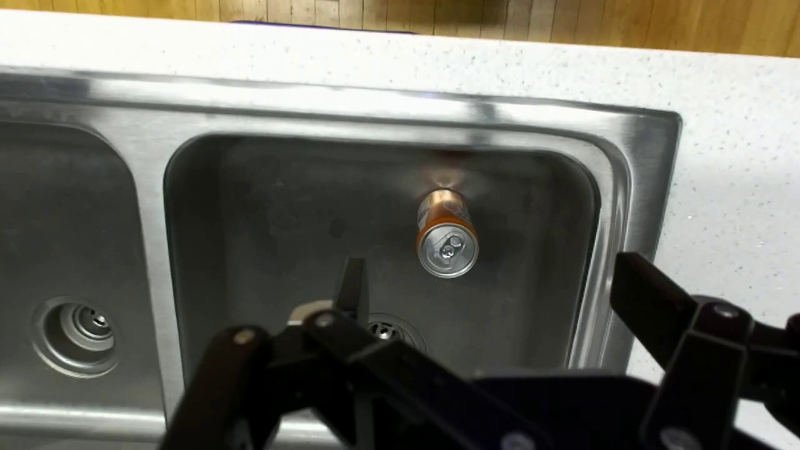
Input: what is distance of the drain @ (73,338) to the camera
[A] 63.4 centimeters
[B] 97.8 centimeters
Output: [A] 63.4 centimeters
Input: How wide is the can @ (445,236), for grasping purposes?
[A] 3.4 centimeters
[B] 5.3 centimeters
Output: [B] 5.3 centimeters
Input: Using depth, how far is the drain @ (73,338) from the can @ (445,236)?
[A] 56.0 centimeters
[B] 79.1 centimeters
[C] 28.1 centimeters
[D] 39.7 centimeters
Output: [A] 56.0 centimeters
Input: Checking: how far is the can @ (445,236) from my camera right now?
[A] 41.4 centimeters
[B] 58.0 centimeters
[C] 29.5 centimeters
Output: [A] 41.4 centimeters
